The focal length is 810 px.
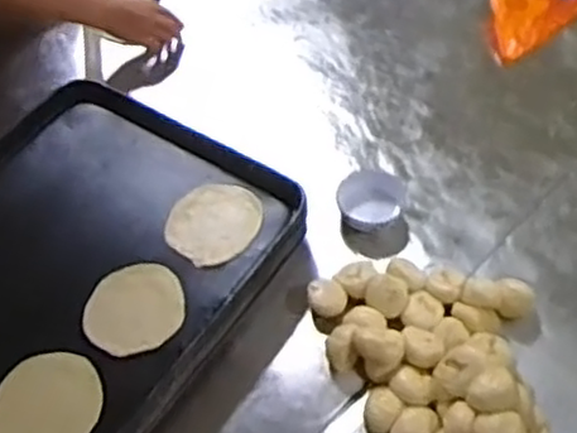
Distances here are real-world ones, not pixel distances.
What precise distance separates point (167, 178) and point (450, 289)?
37.6 cm

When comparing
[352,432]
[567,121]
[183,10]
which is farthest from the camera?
[183,10]

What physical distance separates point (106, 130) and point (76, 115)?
46mm

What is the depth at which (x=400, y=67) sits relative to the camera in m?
1.148

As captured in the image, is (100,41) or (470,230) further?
(100,41)

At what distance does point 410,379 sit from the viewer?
0.849 meters

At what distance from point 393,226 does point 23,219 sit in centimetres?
43.7

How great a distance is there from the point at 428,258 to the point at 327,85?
31.5cm

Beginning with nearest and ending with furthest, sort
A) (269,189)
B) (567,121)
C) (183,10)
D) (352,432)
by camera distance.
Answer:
(352,432) < (269,189) < (567,121) < (183,10)

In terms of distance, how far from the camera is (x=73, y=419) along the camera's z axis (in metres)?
0.812

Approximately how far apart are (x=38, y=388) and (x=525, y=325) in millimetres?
527

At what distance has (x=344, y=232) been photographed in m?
0.996

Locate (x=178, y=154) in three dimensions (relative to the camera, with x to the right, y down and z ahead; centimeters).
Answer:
(-14.3, -8.2, 104.8)

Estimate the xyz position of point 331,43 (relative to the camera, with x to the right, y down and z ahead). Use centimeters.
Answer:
(6.4, -25.8, 118.2)

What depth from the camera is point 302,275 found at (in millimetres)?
935

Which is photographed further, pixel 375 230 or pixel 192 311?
pixel 375 230

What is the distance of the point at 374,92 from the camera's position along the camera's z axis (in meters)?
1.122

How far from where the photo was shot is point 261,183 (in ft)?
3.061

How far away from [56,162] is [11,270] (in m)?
0.163

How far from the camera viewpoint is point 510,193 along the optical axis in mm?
1011

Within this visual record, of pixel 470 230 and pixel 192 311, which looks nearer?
pixel 192 311

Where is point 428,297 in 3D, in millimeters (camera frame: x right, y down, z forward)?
(156, 89, 902)

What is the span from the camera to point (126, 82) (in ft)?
3.788
